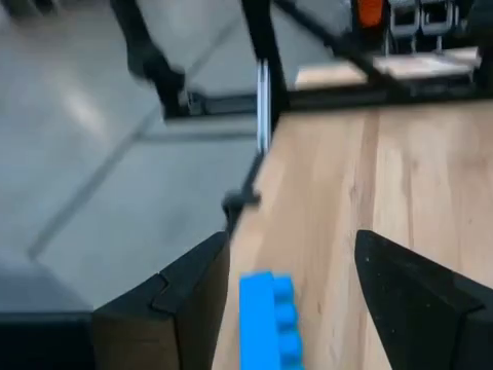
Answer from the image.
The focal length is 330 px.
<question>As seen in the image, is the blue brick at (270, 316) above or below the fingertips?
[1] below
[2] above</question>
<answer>[1] below</answer>
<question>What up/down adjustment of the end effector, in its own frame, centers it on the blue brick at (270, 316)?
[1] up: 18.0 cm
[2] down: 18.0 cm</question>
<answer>[2] down: 18.0 cm</answer>
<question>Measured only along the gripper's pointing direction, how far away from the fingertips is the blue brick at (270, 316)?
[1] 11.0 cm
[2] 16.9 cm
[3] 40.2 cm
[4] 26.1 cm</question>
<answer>[2] 16.9 cm</answer>
